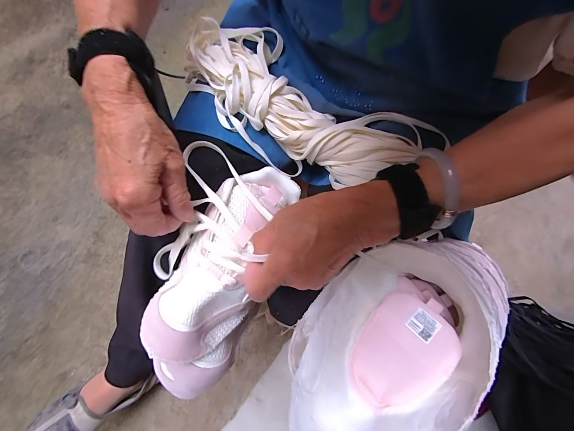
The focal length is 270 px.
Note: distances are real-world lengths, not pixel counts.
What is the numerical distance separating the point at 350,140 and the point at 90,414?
1.887 feet

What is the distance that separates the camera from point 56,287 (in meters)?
0.605

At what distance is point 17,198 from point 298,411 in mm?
818

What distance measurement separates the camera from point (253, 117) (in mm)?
312

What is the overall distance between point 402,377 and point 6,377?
2.549ft

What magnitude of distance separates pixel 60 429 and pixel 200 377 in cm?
34.6

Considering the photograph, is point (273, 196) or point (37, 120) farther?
point (37, 120)

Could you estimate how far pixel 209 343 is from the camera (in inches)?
10.29

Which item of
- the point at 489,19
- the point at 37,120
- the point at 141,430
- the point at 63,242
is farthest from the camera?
the point at 37,120

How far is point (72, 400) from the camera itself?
43.7 cm

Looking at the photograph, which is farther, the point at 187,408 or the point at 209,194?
the point at 187,408

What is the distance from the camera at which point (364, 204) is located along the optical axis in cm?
20.6

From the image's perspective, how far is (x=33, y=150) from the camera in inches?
27.15

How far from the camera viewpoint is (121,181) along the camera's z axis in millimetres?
205

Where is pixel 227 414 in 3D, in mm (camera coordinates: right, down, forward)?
(-123, 409, 554)

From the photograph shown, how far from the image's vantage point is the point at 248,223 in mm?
274

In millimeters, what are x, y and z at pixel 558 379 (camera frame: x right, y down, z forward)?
(432, 261, 429)

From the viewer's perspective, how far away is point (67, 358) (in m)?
0.573

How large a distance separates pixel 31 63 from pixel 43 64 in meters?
0.041

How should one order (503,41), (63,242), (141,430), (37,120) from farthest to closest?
(37,120)
(63,242)
(141,430)
(503,41)

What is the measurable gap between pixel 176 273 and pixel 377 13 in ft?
1.052

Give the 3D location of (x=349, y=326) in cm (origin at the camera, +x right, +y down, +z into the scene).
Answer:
(6.5, 11.6, 28.1)

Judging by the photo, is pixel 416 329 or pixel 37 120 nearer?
pixel 416 329
